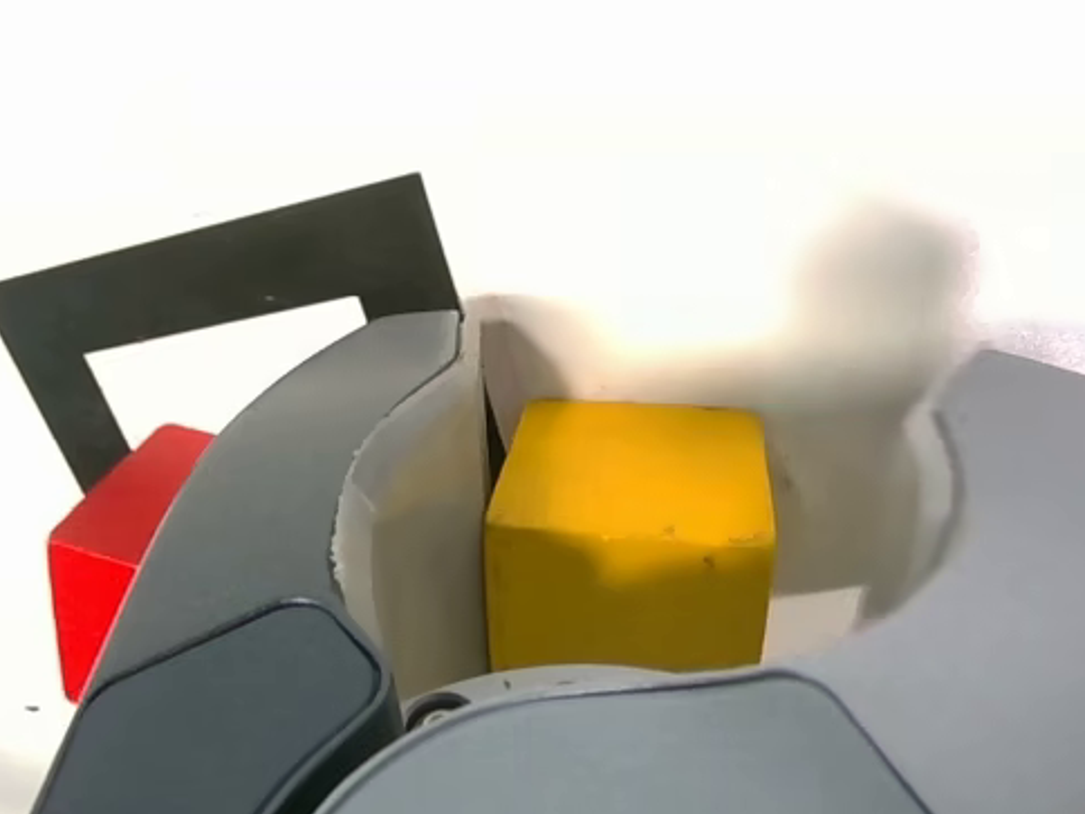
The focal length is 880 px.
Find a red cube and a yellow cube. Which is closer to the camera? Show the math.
Red cube: at (119, 552), depth ≈ 14.5 cm
Yellow cube: at (628, 530), depth ≈ 12.1 cm
Depths: 12.1 < 14.5
Closer: yellow cube
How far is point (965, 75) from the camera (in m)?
0.120
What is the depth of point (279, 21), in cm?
13.8
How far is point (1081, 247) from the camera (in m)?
0.127
